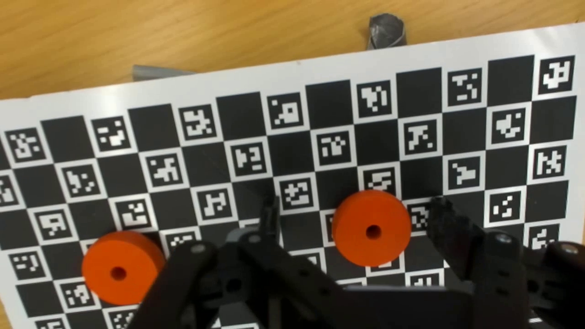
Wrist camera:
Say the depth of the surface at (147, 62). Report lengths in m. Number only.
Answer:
0.17
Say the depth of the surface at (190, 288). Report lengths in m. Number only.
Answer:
0.09
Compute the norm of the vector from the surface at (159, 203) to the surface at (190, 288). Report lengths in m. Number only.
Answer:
0.08
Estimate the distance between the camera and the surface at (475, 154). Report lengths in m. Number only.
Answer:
0.16
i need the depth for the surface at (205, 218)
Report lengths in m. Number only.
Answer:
0.16
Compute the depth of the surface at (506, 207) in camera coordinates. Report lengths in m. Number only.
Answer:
0.16
